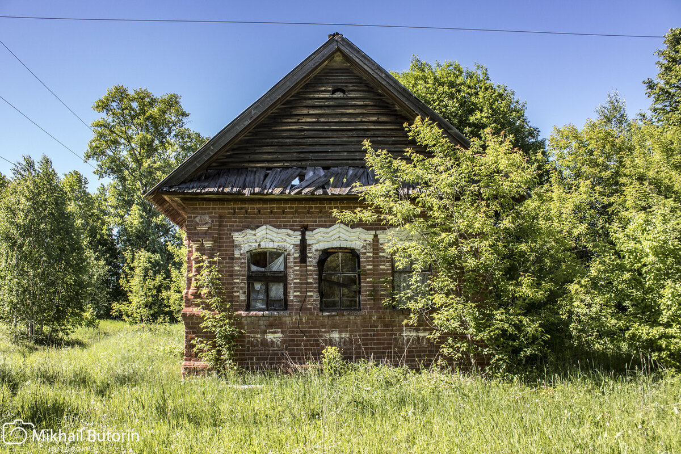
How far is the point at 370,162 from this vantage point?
7.18m

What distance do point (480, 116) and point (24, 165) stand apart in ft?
65.8

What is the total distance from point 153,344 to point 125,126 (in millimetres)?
20601

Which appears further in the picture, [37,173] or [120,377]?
[37,173]

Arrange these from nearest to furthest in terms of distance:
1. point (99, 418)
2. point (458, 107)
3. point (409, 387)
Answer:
point (99, 418), point (409, 387), point (458, 107)

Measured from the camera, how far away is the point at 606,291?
7508mm

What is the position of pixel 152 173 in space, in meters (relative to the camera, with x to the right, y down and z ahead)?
(-12.30, -3.48, 25.44)

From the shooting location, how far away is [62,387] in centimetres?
638

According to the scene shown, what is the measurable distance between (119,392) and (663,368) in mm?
9203

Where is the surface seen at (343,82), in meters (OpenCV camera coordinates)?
(0.06, -3.42, 9.20)

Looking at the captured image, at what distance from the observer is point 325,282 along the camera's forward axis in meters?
8.20

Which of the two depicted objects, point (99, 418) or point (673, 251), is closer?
point (99, 418)

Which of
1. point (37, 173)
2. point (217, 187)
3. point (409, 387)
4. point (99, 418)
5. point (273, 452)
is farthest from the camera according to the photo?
point (37, 173)

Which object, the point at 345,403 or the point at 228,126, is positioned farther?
the point at 228,126

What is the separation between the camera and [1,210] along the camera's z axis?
12844 mm

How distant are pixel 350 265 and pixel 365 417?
3.65 metres

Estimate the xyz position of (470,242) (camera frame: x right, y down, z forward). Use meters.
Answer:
(2.20, 0.26, 6.55)

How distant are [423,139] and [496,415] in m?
4.55

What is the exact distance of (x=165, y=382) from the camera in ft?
21.7

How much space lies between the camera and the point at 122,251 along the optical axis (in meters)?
25.5

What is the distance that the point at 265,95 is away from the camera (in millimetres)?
8523

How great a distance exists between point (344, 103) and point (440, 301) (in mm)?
5149

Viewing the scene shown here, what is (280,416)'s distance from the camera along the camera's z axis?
5207mm
